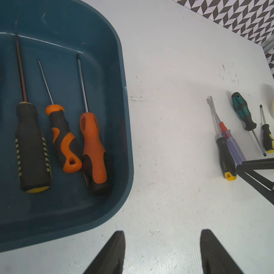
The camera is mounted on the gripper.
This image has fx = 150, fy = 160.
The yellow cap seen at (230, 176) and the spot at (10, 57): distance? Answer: 0.399 meters
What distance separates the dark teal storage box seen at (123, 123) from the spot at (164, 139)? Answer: 0.117 meters
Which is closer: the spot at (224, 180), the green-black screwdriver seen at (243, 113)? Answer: the spot at (224, 180)
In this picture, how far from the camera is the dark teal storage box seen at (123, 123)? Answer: 0.187 meters
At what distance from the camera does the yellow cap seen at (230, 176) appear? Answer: 0.295 meters
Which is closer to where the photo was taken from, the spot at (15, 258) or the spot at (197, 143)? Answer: the spot at (15, 258)
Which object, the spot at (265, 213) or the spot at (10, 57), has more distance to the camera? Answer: the spot at (265, 213)
